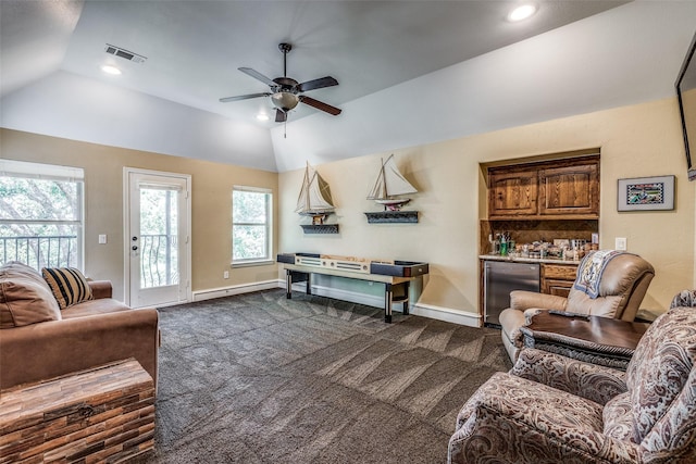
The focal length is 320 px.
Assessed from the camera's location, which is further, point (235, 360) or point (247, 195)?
point (247, 195)

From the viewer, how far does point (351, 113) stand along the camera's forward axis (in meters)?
4.70

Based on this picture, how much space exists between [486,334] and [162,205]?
16.9ft

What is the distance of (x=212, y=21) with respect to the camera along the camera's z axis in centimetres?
278

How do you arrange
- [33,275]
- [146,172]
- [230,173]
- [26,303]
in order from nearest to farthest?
[26,303] → [33,275] → [146,172] → [230,173]

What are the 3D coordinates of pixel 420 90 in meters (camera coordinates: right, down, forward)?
(0.90, -1.76, 3.95)

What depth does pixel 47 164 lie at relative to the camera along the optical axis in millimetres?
4078

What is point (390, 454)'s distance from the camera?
1.82 meters

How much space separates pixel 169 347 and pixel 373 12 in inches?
151

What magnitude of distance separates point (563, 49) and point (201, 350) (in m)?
4.67

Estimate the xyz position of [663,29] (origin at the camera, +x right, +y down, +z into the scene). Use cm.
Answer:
(261, -167, 262)

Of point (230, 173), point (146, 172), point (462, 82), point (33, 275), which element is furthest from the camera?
point (230, 173)

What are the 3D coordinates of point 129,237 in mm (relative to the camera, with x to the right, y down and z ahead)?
(-3288, 82, 4793)

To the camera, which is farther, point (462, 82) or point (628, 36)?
point (462, 82)

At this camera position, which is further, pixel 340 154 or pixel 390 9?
pixel 340 154

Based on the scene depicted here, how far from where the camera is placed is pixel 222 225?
19.4ft

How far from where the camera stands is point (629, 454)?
97 cm

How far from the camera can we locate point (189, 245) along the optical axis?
543 cm

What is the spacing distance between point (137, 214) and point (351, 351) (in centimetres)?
391

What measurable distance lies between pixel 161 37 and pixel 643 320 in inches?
200

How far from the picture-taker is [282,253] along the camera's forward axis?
6.33 meters

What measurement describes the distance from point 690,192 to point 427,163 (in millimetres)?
2673

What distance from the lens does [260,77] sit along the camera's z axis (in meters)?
2.90
